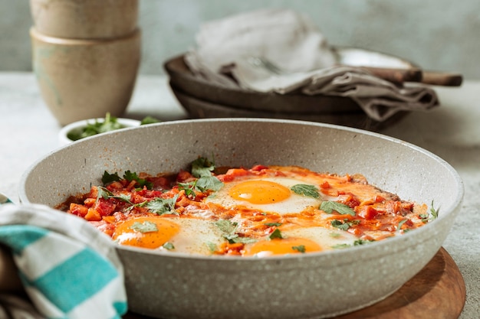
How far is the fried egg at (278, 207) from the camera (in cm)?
221.1
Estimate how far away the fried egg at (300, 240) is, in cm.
184.6
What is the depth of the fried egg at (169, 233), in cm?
185.3
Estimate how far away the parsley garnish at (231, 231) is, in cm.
193.8
